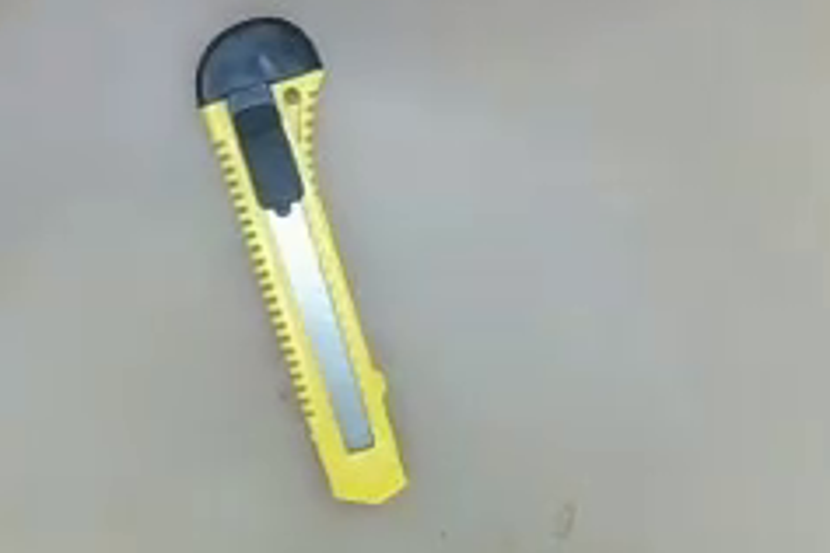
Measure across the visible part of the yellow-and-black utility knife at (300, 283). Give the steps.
Physical size ≈ 14.6 cm
Edges: (247, 19), (345, 502)
Size in the image = √((345 − 247)² + (502 − 19)²) = 493 px
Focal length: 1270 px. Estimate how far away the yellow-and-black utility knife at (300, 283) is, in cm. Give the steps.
Distance = focal length × physical size / size in the image = 1270 × 14.6 / 493 = 37.6 cm
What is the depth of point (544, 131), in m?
0.375
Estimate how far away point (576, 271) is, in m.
0.382
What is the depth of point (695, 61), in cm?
37.6
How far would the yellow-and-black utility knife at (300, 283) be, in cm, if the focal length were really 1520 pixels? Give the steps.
Distance = focal length × physical size / size in the image = 1520 × 14.6 / 493 = 45.0 cm
